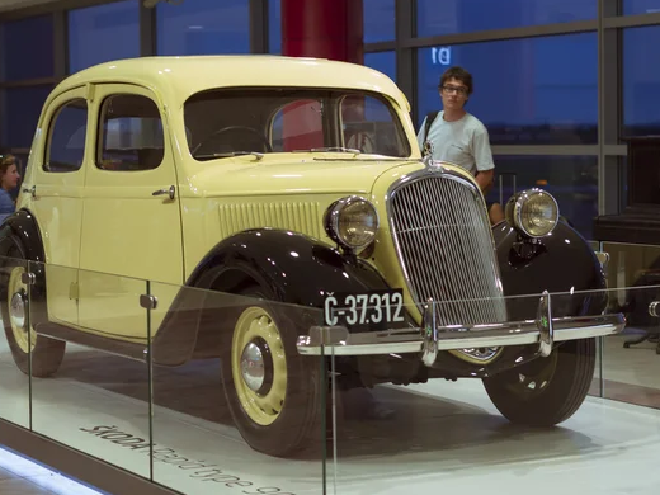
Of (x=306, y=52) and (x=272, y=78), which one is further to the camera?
(x=306, y=52)

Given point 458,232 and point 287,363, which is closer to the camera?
point 287,363

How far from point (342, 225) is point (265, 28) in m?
9.79

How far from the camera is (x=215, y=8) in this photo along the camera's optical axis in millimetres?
15420

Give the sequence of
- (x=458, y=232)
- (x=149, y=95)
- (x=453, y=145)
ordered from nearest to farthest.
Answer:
(x=458, y=232) < (x=149, y=95) < (x=453, y=145)

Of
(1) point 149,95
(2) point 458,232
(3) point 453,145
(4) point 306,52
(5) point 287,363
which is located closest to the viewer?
(5) point 287,363

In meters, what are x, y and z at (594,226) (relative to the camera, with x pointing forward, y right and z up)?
(7.54, 1.60, 0.13)

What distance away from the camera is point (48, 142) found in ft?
21.5

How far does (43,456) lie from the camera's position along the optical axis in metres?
5.06

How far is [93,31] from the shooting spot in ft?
60.0

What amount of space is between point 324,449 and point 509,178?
797cm

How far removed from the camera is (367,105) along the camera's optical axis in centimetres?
612

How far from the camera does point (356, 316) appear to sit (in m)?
3.79

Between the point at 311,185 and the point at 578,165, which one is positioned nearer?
the point at 311,185

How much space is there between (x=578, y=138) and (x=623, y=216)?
10.9ft

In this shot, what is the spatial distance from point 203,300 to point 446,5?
27.3ft

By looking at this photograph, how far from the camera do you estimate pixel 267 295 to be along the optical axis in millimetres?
4532

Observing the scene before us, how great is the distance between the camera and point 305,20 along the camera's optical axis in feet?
32.4

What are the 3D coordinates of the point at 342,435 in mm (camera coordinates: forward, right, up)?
(3600, 35, -543)

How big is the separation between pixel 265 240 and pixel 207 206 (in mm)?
653

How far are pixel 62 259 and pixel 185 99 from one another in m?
1.17

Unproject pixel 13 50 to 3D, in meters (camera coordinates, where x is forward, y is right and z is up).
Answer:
(20.11, -5.09, 3.17)

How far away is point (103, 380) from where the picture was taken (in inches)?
193
